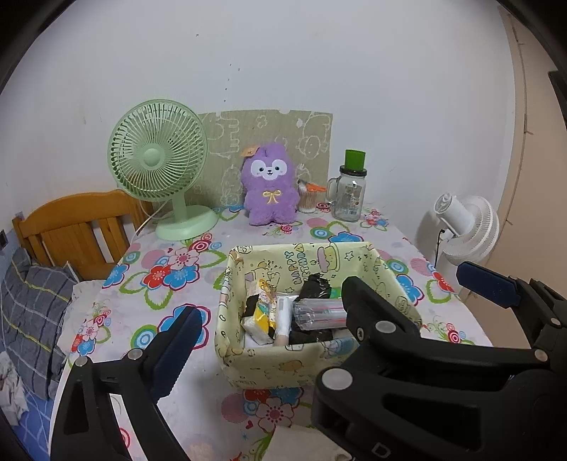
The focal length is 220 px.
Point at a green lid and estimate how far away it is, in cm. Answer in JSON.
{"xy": [353, 157], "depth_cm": 47.7}
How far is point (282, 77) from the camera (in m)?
0.451
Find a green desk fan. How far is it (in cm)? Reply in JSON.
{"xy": [158, 151], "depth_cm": 31.8}
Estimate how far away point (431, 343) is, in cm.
5.1
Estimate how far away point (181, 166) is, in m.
0.358
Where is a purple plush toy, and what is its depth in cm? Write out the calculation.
Location: (272, 195)
Endpoints: (244, 187), (294, 181)
Span in pixels = √((294 − 244)² + (187 − 181)²) = 50 px
True span ≈ 12.5 cm
Depth = focal length × true span ÷ span in pixels = 220 × 12.5 ÷ 50 = 55.0 cm
